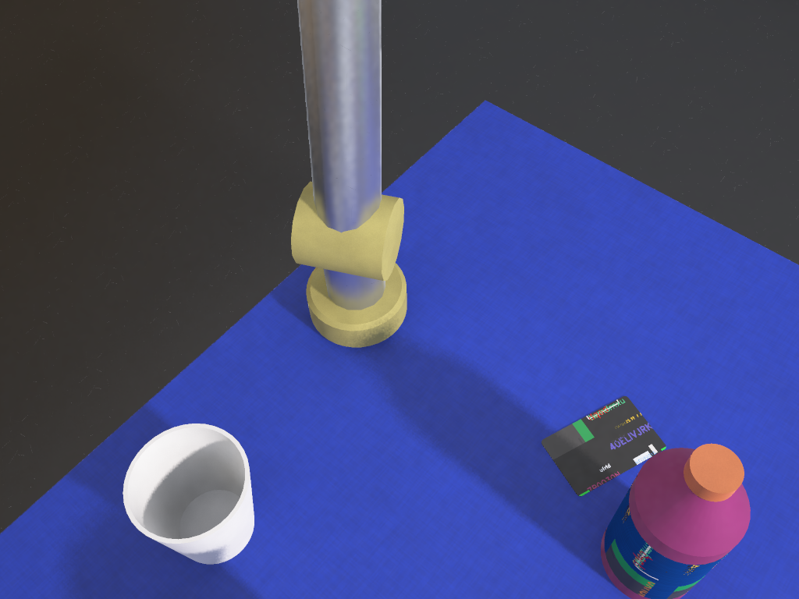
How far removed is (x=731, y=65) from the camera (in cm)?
214.1

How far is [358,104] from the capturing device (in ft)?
1.702

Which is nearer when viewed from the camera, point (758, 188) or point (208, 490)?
point (208, 490)

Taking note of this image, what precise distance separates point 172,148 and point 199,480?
1563mm

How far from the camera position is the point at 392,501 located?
617 millimetres

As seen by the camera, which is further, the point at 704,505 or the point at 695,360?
the point at 695,360

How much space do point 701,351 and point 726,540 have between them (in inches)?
9.67

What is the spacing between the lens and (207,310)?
1.734 meters

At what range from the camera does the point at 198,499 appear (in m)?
0.618

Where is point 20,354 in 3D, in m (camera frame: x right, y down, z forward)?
(-0.803, 0.117, 1.682)

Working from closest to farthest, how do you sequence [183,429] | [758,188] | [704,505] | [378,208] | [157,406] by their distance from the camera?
1. [704,505]
2. [183,429]
3. [378,208]
4. [157,406]
5. [758,188]

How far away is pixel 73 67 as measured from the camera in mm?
2208

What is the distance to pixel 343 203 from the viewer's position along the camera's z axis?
0.576 m

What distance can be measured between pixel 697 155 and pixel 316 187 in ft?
5.287

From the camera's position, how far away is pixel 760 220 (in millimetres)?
1835

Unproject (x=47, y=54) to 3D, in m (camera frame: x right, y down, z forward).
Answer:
(-0.993, -0.691, 2.242)

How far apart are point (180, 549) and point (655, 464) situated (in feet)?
1.037
